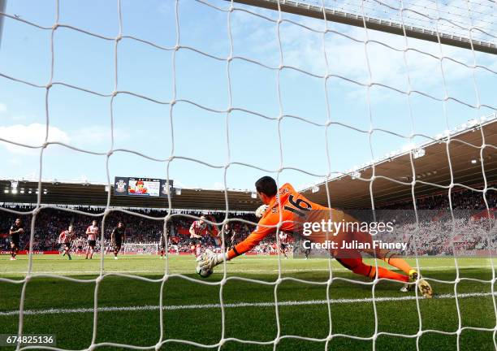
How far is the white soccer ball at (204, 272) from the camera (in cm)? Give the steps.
Endpoints: (196, 270), (212, 273)
True size ≈ 17.4 cm
Size in the image = √((212 − 196)² + (273 − 270)²) = 16 px
Focal length ≈ 400 px
Depth = focal length × true size ÷ size in the image = 400 × 17.4 ÷ 16 = 435.0 cm
